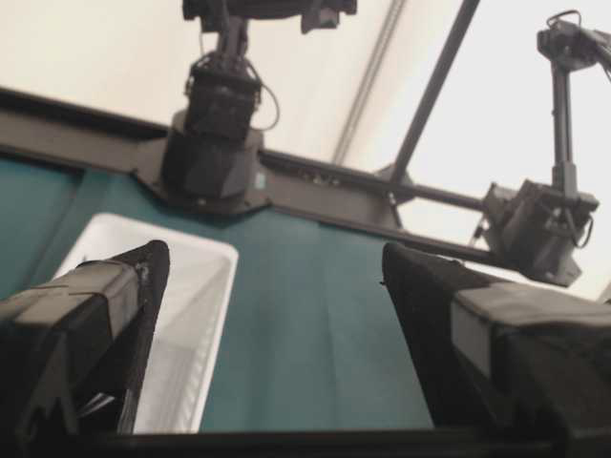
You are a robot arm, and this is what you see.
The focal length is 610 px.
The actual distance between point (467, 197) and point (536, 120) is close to 0.48 m.
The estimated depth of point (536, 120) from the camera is 1.41 m.
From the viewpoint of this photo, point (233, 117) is 0.79 m away.
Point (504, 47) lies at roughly 1.32 m from the camera.
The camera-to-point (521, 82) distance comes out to 1.37 m.
